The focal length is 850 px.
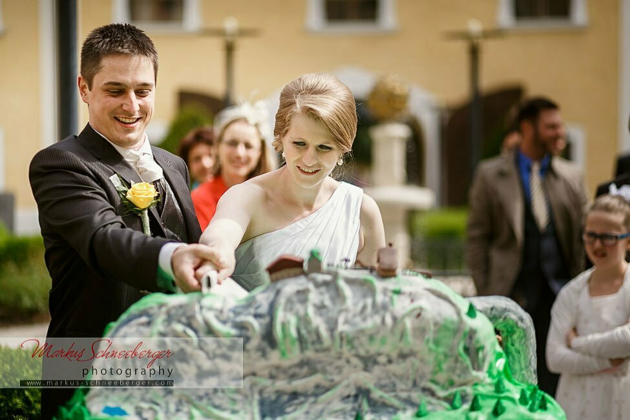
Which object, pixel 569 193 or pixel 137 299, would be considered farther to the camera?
pixel 569 193

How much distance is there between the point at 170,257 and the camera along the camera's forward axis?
236cm

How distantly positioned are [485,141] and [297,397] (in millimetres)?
18451

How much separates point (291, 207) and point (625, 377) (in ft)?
6.89

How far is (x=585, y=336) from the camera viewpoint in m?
4.07

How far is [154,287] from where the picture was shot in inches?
96.3

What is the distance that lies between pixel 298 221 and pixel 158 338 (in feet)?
2.47

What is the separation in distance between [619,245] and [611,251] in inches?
1.8

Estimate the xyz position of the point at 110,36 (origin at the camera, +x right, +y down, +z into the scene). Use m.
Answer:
(-0.65, -0.55, 2.68)

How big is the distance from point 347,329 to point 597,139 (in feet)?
63.0

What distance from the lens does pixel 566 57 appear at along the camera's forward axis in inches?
798

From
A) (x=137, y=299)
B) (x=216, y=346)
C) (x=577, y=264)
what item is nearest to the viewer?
(x=216, y=346)

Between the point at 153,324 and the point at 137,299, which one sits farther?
the point at 137,299

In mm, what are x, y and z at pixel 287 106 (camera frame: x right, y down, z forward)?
(-86, -330, 2688)

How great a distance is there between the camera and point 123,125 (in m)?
2.78

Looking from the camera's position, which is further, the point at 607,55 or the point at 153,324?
the point at 607,55

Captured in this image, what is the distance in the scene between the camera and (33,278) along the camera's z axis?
11.6 m

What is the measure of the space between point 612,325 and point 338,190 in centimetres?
185

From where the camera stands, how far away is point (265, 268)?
269cm

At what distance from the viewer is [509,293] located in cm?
570

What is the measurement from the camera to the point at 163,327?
7.25ft

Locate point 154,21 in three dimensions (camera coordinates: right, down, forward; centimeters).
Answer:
(-388, -456, 2047)

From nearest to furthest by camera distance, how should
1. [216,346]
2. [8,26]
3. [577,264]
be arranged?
[216,346] → [577,264] → [8,26]
